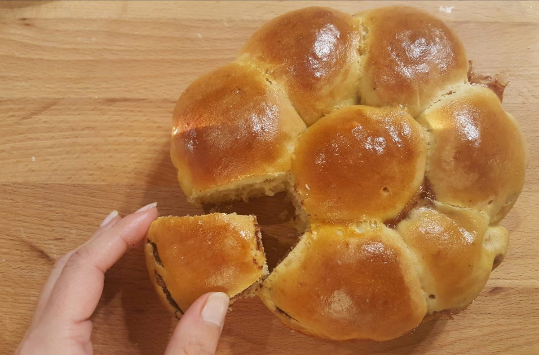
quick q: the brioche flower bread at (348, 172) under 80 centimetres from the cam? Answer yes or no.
Yes.

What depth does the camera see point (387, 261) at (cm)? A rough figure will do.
35 centimetres, roughly.

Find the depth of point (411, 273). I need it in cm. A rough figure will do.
It's roughly 35 centimetres from the lens.

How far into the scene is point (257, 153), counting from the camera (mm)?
I'd estimate 366 millimetres.

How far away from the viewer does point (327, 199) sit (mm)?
It's 355 millimetres away.

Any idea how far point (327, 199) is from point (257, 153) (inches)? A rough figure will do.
Straight line: 2 inches.

